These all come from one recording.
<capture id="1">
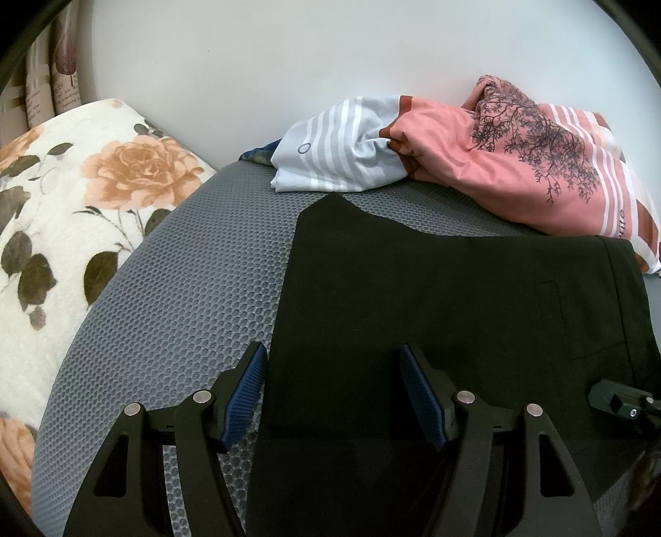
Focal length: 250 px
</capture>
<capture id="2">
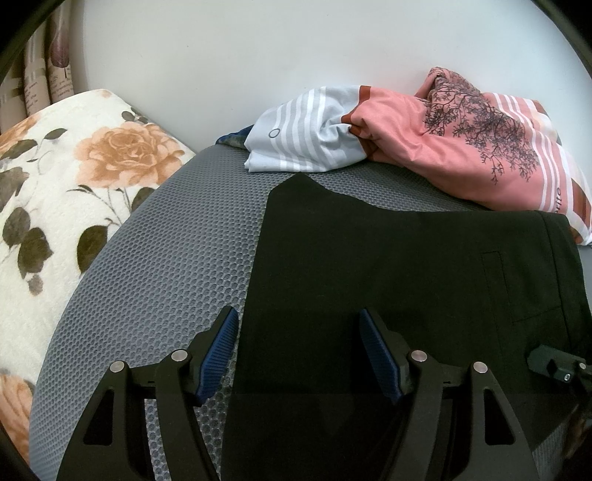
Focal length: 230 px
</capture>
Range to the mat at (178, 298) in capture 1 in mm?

Its depth is about 156 millimeters.

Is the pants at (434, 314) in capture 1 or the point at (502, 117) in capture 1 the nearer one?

I'd say the pants at (434, 314) in capture 1.

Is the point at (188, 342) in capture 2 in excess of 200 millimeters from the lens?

No

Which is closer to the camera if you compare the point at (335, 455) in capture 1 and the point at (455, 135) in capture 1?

The point at (335, 455) in capture 1.

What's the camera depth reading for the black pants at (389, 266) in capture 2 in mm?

Close to 130 millimeters.

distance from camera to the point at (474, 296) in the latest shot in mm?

Its depth is about 111 millimeters.

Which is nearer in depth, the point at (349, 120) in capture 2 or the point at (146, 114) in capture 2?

the point at (349, 120) in capture 2

